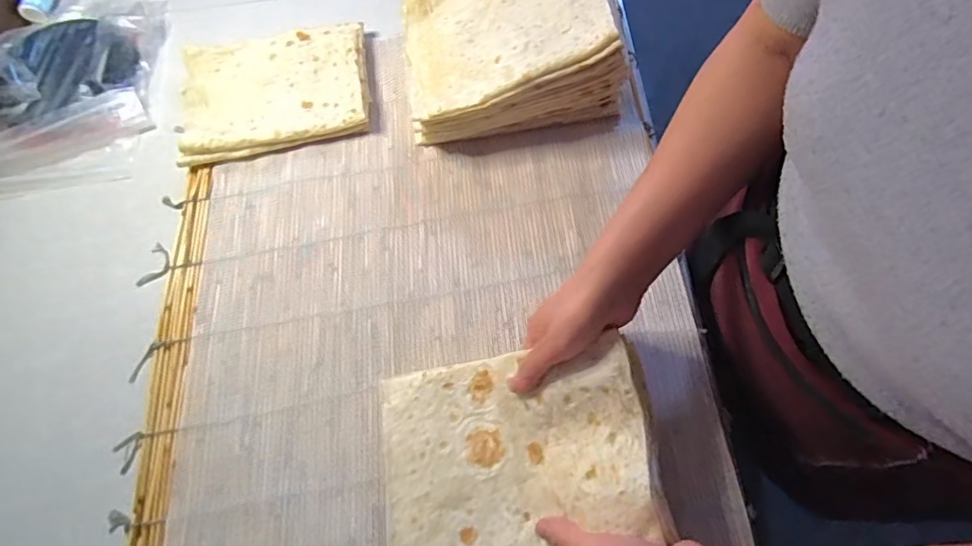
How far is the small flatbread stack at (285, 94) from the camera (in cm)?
64.1
